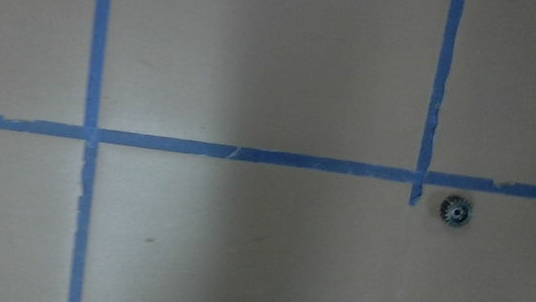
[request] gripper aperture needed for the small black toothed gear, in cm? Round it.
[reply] 2 centimeters
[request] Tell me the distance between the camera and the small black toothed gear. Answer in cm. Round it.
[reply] 34 centimeters
